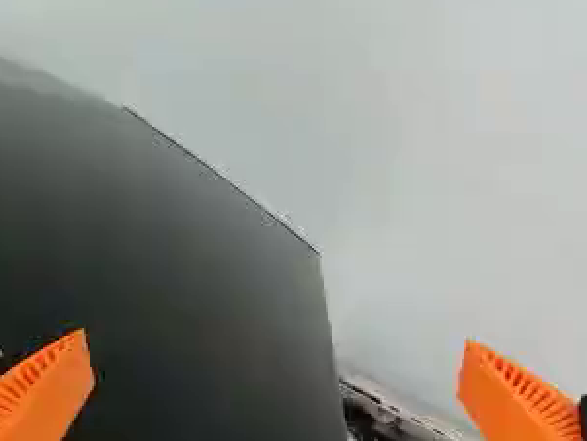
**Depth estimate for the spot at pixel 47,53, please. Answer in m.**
0.891

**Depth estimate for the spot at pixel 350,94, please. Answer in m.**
0.892

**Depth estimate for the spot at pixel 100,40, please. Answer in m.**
0.885

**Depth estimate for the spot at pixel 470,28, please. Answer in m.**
0.872

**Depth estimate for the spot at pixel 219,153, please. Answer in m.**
0.910

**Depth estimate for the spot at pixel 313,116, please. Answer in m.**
0.898

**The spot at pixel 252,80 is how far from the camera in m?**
0.891

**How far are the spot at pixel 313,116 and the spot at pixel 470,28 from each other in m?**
0.321

